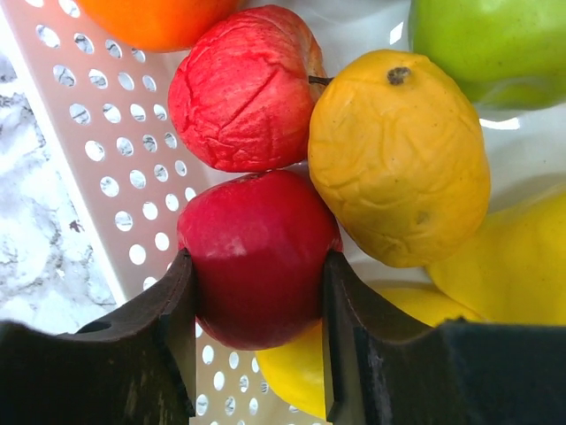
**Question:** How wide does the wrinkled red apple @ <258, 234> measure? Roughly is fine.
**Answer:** 56 mm

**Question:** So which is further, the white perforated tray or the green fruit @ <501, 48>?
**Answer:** The white perforated tray

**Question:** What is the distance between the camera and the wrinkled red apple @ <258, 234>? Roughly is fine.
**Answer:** 119 mm

